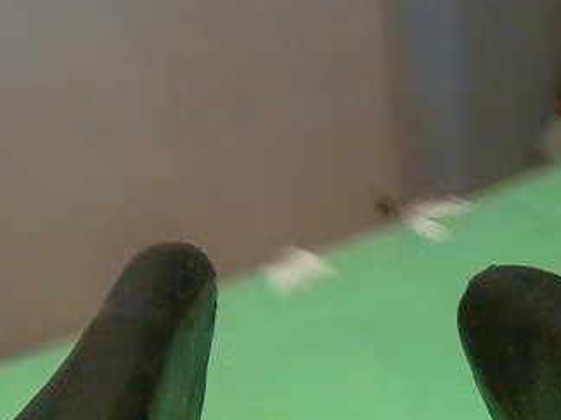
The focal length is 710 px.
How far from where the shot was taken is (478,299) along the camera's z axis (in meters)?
0.097

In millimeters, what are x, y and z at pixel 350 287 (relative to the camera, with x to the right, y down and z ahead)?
(49, 54, 487)

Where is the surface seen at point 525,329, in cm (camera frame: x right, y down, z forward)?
(3.0, 1.4, 8.4)

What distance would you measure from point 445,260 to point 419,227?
4.9cm

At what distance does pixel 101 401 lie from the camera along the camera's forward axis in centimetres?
6.4

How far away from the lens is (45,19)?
927 millimetres

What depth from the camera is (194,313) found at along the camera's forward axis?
8.7 cm

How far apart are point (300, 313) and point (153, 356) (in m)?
0.406

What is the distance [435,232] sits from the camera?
52.8cm

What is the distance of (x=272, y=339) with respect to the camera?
17.89 inches

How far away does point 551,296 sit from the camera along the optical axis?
0.083m

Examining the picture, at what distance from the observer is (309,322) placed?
463 millimetres

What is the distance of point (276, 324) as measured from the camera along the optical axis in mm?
468

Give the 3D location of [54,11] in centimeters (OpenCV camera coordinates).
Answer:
(-29.0, -25.6, 92.5)

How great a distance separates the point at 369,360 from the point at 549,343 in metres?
0.353
